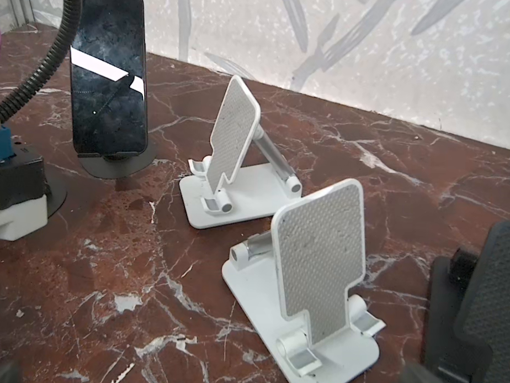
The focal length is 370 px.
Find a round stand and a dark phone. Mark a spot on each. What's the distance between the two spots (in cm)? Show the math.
Round stand: pixel (106, 168), depth ≈ 40.1 cm
Dark phone: pixel (110, 119), depth ≈ 36.0 cm
Offset in the image plane ≈ 4.6 cm
Depth offset = 40.1 - 36.0 = 4.1 cm
Straight-line distance = sqrt(offset in the image plane^2 + depth offset^2) = sqrt(4.6^2 + 4.1^2) = 6.2 cm
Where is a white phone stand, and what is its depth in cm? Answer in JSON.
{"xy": [290, 273], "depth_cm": 20.9}
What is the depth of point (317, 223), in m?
0.209
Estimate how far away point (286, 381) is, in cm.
23.9
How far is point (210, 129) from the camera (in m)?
0.460
